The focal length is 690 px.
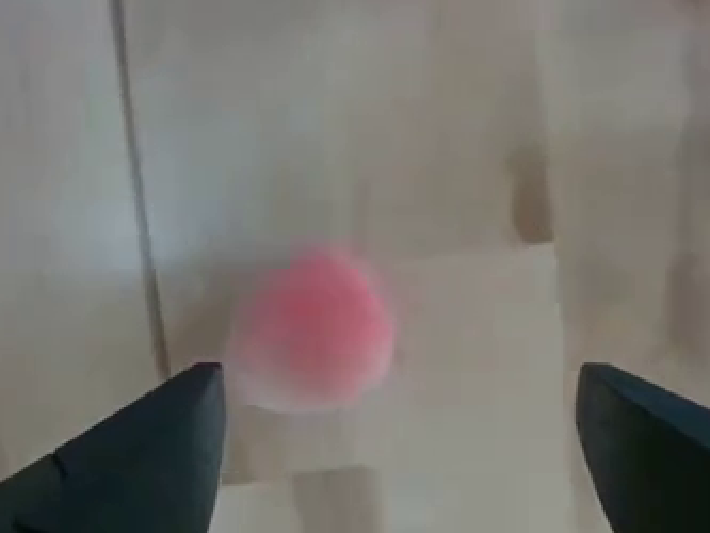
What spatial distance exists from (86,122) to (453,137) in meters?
0.075

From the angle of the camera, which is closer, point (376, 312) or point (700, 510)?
point (700, 510)

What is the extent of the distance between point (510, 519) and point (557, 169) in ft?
0.259

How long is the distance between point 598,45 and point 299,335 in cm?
8.9

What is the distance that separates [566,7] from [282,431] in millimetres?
109

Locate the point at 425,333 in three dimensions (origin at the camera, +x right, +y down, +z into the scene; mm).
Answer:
(15, 15, 151)

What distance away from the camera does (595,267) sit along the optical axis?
15.4cm

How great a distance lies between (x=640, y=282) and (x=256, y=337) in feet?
0.281

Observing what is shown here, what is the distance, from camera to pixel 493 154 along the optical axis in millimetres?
149

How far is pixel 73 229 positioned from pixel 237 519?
0.071 meters

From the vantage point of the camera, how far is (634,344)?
157mm

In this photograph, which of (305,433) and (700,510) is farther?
(305,433)

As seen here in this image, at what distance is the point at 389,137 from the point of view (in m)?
0.146

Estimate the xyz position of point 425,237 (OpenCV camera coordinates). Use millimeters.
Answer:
(15, -6, 149)

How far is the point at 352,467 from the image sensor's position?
152 millimetres

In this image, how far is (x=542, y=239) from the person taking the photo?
0.152m

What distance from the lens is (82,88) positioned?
0.139 metres

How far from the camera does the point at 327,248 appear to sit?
0.483ft

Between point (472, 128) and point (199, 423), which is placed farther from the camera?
point (472, 128)

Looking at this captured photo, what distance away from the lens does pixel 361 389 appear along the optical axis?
15.0cm

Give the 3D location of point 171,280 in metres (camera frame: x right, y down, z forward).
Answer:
(-0.038, 0.003, 0.144)
